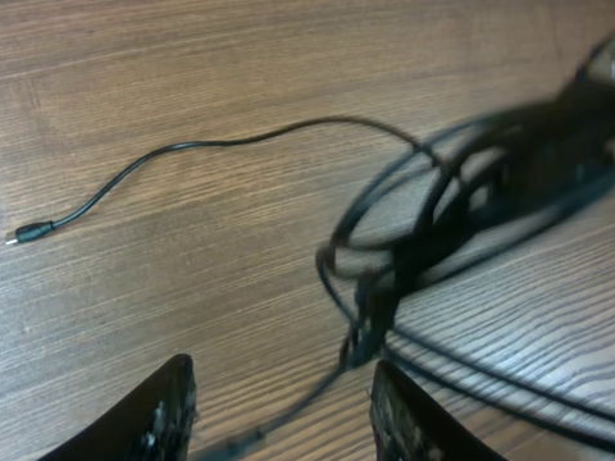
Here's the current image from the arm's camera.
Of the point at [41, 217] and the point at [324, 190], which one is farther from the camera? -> point at [324, 190]
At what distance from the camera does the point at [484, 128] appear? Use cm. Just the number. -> 36
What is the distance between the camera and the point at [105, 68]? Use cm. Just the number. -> 27
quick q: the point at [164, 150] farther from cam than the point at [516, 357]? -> no
